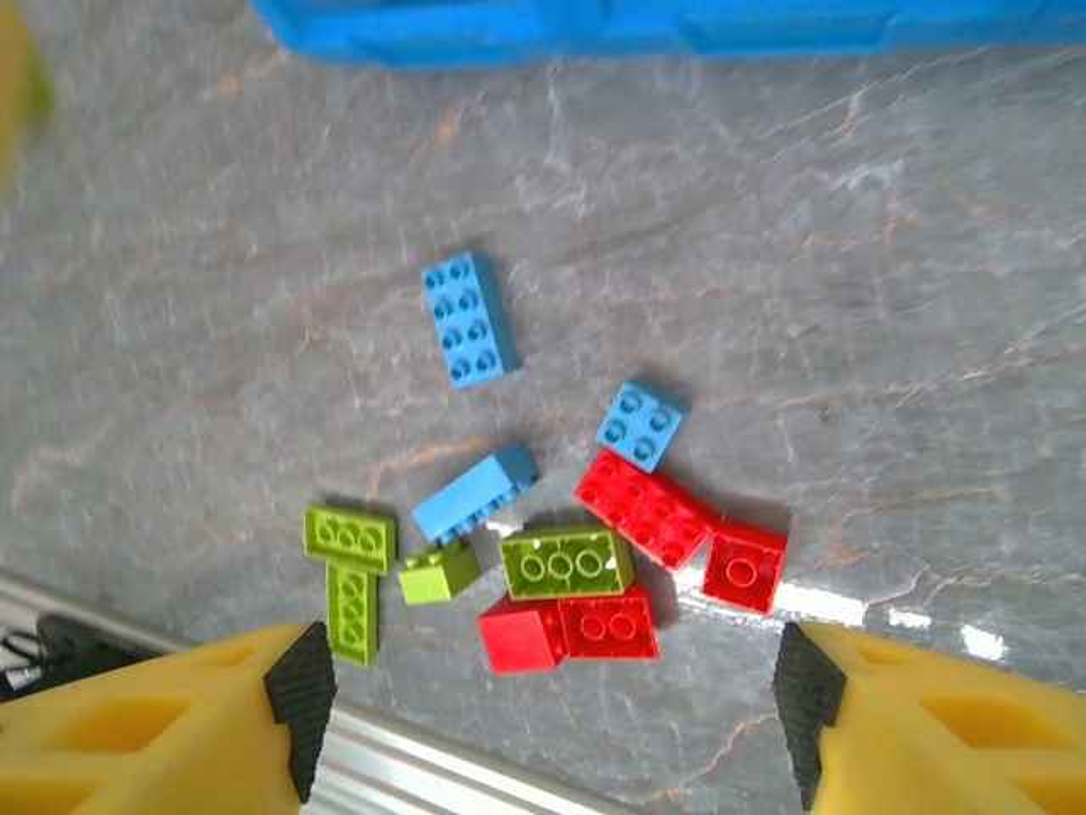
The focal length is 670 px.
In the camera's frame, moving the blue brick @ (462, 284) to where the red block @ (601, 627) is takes 2.8 in to the right, 6.8 in down and 0.2 in back.
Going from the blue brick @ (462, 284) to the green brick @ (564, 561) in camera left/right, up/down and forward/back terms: 2.0 in to the right, 5.6 in down and 0.2 in forward.
